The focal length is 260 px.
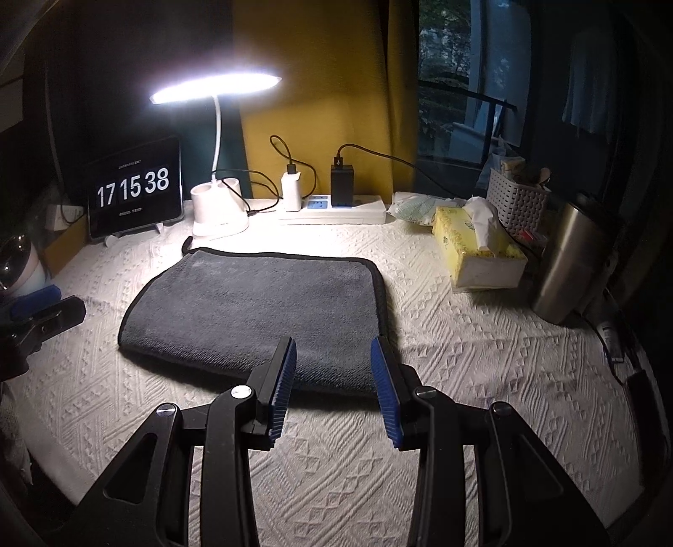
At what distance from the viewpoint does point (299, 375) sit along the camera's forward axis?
0.197 m

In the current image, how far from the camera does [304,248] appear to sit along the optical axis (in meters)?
0.379

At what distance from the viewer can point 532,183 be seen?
337 millimetres

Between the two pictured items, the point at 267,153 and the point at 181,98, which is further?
the point at 267,153

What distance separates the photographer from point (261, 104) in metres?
0.368

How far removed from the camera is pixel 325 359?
0.209 metres

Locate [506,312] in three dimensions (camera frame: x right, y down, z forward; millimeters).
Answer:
(215, 46, 270)

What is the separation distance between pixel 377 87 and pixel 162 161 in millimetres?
425

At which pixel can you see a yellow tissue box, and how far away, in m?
(472, 249), 0.251 m

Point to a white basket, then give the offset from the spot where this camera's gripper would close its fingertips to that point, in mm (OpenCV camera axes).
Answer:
(517, 202), offset (308, -158, 213)

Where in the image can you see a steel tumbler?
(568, 257)

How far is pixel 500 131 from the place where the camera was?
1.654 m

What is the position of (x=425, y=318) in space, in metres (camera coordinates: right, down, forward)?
(0.101, 0.048, 0.272)

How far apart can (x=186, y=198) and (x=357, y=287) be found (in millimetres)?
431

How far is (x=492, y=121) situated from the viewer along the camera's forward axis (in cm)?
159.4

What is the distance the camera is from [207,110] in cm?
37.6

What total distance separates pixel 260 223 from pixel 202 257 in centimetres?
13.3

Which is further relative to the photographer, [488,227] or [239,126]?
[239,126]

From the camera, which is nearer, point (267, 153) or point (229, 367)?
point (229, 367)

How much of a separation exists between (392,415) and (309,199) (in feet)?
1.431
